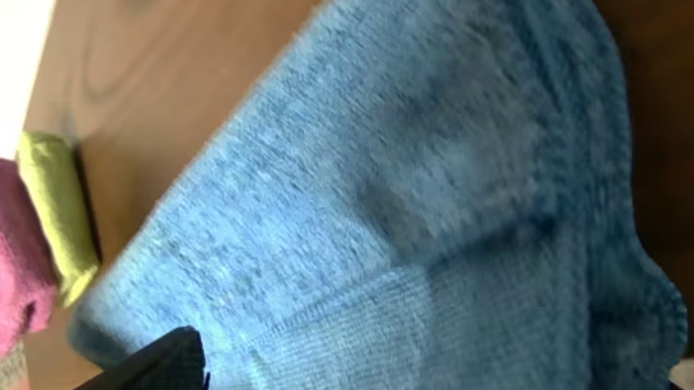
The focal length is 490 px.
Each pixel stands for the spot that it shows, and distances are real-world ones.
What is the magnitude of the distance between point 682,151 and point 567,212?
2.1 centimetres

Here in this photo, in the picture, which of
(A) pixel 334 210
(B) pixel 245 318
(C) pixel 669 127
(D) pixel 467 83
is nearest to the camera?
(C) pixel 669 127

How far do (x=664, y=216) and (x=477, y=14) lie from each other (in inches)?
2.01

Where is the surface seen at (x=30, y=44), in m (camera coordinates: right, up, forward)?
(-0.293, 0.140, 0.476)

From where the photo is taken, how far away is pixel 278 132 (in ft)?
0.46

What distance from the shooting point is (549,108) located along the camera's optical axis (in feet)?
0.28

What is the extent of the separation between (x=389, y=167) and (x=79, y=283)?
34.7 cm

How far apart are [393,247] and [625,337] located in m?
0.06

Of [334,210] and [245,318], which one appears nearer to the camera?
[334,210]

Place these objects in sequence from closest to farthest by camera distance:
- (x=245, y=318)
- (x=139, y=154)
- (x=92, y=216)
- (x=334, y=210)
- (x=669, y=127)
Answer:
(x=669, y=127), (x=334, y=210), (x=245, y=318), (x=139, y=154), (x=92, y=216)

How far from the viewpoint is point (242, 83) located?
18.4 cm

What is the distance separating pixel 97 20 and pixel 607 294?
33.9 centimetres

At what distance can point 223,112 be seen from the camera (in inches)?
7.82

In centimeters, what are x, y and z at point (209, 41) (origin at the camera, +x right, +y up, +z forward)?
(-5.5, 6.2, 20.2)

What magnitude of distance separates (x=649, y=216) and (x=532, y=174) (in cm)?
2.1

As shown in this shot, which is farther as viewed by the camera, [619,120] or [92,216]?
[92,216]

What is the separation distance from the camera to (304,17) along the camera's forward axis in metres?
0.15

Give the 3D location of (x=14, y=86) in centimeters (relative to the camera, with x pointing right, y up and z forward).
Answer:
(-34.8, 11.4, 53.9)

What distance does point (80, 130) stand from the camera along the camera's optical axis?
38.0 centimetres

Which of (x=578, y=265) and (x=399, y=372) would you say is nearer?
(x=578, y=265)

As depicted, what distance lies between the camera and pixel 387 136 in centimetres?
11.6

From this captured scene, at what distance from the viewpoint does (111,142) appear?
0.32 meters

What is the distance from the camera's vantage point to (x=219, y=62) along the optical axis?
0.646ft
